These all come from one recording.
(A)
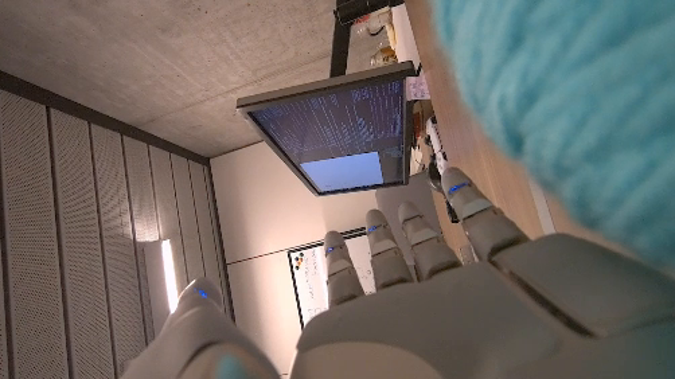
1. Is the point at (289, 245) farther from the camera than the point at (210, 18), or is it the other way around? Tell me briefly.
The point at (289, 245), I'd say.
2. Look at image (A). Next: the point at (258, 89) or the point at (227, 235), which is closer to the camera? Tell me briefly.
the point at (258, 89)
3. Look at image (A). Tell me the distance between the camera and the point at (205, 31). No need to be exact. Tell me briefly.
About 1.3 meters from the camera.
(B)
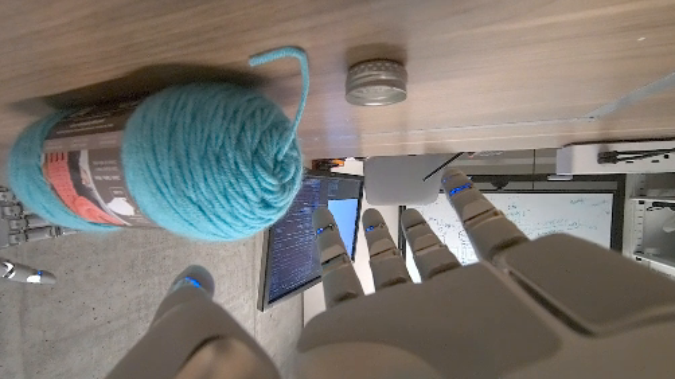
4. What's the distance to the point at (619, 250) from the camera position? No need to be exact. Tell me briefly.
It's about 1.7 meters away.
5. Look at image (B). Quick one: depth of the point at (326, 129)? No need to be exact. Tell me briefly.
Its depth is about 0.4 meters.
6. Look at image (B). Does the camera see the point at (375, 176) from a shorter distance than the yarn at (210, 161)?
no
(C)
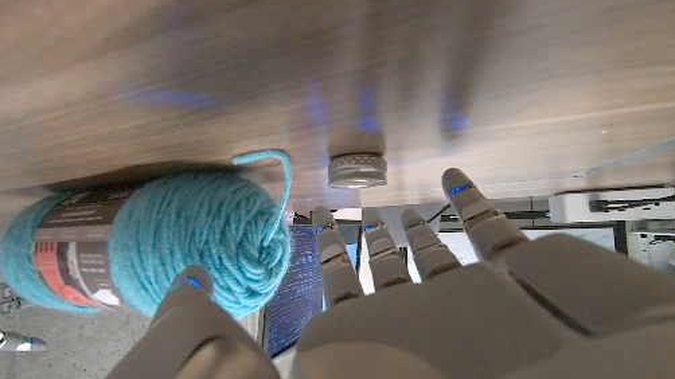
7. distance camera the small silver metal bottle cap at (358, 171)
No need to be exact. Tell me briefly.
Somewhere near 0.2 meters.
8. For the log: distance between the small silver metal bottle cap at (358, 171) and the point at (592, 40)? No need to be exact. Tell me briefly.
Just about 0.1 meters.
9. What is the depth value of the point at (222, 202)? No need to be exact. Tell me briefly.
About 0.2 meters.
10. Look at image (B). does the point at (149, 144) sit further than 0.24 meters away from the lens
no
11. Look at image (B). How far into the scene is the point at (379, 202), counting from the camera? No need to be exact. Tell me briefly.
I'd say 1.8 meters.
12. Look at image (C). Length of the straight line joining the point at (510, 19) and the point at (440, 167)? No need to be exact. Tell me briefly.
That's roughly 0.2 meters.
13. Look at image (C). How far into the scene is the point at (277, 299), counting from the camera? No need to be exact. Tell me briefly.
About 0.8 meters.
